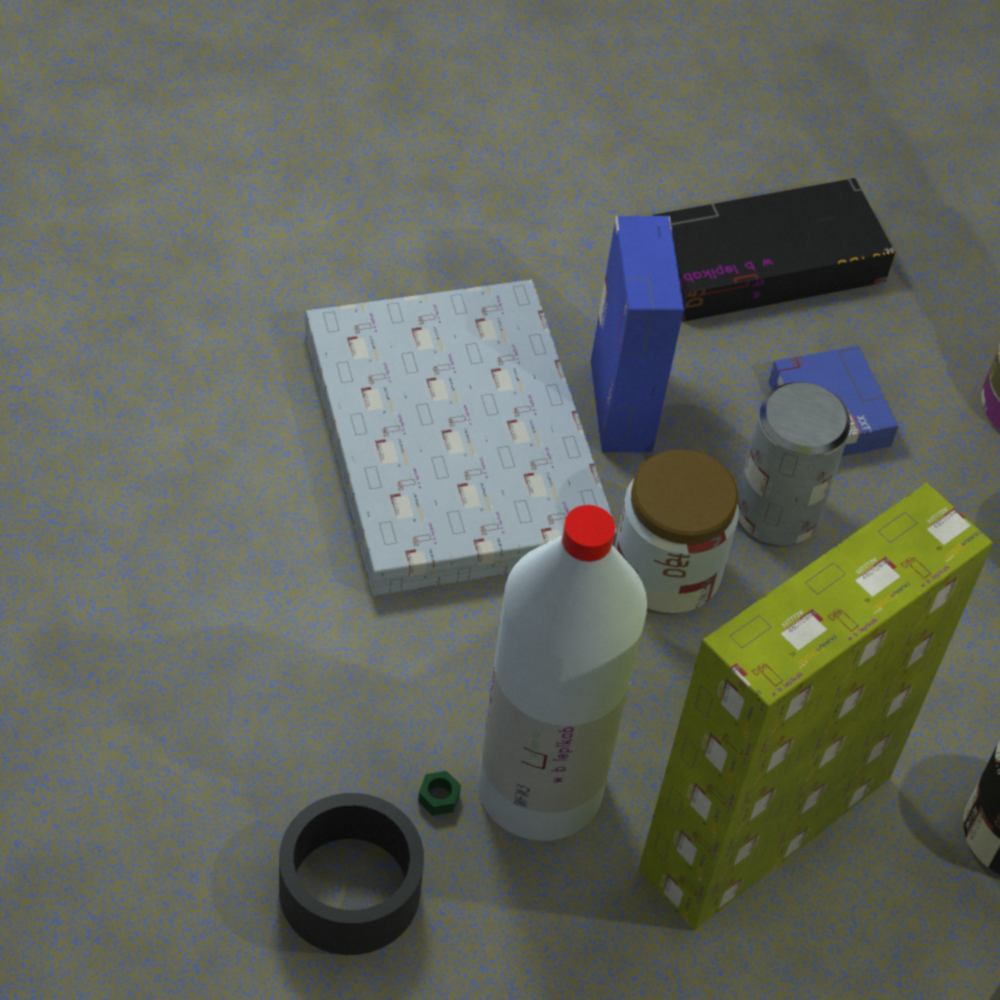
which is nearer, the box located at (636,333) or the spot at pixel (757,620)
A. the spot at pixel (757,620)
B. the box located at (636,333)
A. the spot at pixel (757,620)
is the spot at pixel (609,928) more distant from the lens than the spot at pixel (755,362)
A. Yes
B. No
B. No
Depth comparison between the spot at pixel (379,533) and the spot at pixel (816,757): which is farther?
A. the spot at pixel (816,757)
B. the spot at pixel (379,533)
B. the spot at pixel (379,533)
